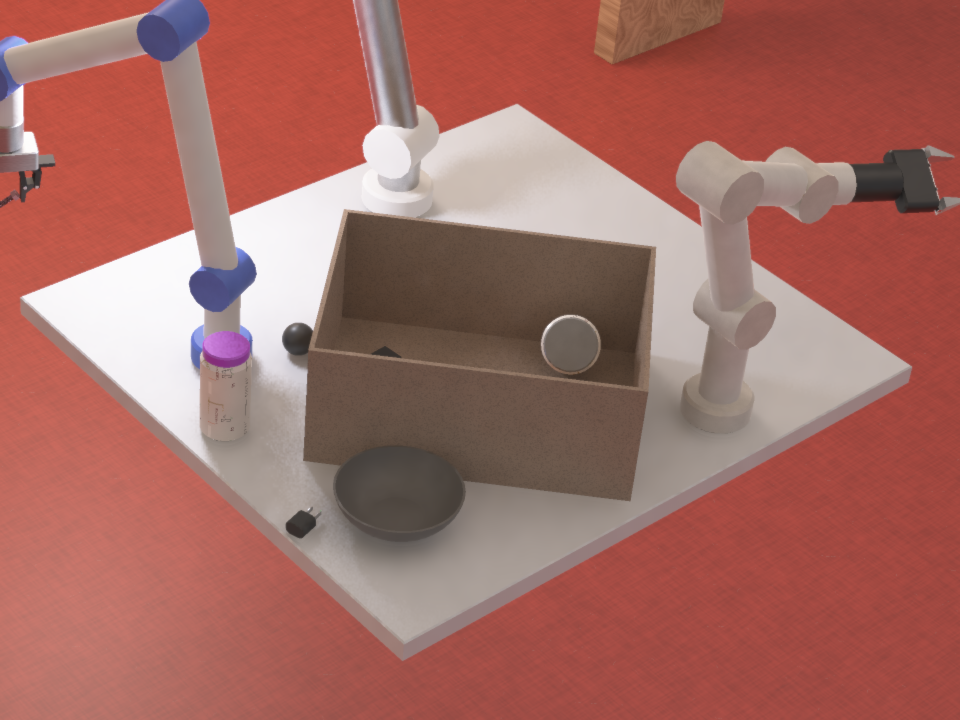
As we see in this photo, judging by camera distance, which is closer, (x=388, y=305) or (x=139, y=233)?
(x=388, y=305)

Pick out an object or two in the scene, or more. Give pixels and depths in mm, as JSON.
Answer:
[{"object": "plug", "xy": [302, 523], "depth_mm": 2668}, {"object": "bowl", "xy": [399, 492], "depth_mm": 2746}]

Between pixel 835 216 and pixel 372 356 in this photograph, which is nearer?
pixel 372 356

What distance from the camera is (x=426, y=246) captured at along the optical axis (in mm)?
2935

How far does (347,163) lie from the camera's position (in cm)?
469.4

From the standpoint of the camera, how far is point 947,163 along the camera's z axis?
4.889m

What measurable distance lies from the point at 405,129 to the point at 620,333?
430 millimetres

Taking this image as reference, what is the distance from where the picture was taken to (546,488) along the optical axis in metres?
2.776

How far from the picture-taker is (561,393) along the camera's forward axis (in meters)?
2.686

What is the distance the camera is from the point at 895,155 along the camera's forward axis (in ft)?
9.707

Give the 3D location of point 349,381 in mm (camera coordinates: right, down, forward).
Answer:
(-154, 25, 2704)

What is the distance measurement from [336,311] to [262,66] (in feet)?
7.034

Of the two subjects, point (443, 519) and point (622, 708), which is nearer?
point (443, 519)

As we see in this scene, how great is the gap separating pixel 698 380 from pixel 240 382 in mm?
591

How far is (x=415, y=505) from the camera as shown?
8.961 ft

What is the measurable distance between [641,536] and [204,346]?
4.315 ft

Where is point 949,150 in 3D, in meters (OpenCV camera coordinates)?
(1.009, -0.450, 4.931)

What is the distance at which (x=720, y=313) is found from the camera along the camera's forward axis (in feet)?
9.181
